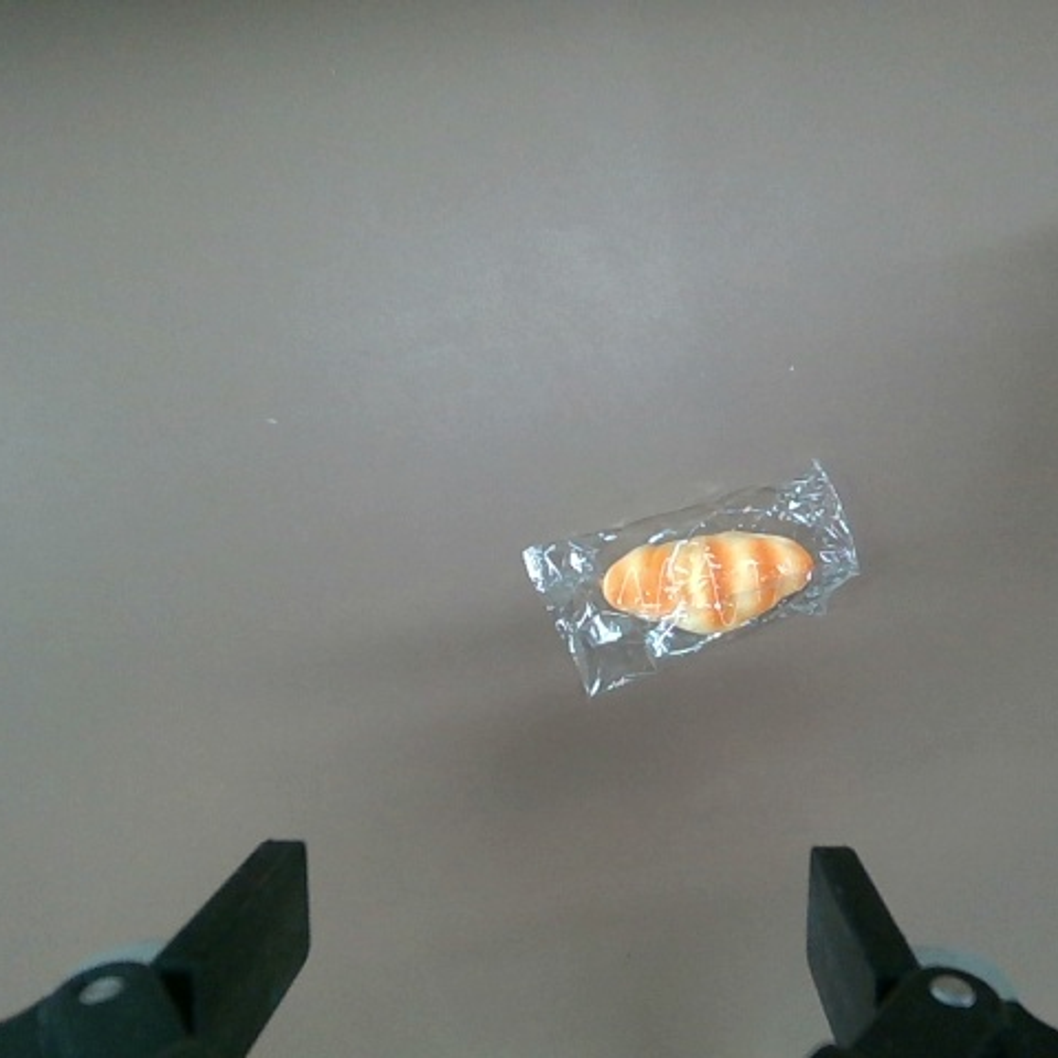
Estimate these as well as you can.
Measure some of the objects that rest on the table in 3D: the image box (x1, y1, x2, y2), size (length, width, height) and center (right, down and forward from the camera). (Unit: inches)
1. plastic wrapped bread: [525, 463, 860, 697]; [7.9, 3.9, 1.0]; [4.3, 1.2, 21.1] in

